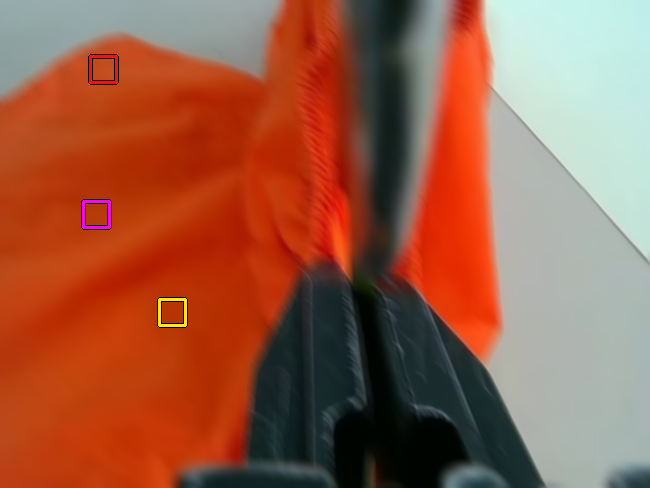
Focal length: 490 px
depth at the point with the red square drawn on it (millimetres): 220
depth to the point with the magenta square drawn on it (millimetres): 192
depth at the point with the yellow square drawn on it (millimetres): 178
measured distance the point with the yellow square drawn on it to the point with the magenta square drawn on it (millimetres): 53
